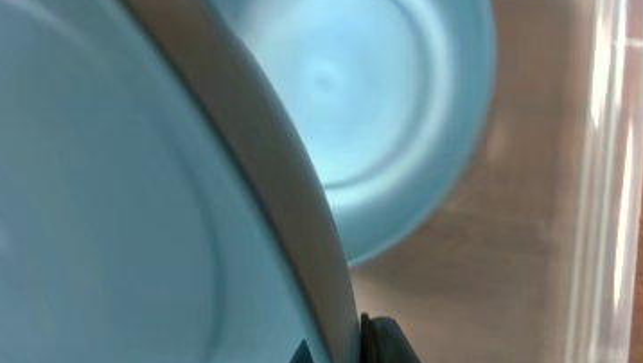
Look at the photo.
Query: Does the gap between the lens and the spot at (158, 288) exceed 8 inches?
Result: no
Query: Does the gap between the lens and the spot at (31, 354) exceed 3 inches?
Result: yes
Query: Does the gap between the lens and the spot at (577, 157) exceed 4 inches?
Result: yes
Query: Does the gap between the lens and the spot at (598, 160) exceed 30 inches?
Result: no
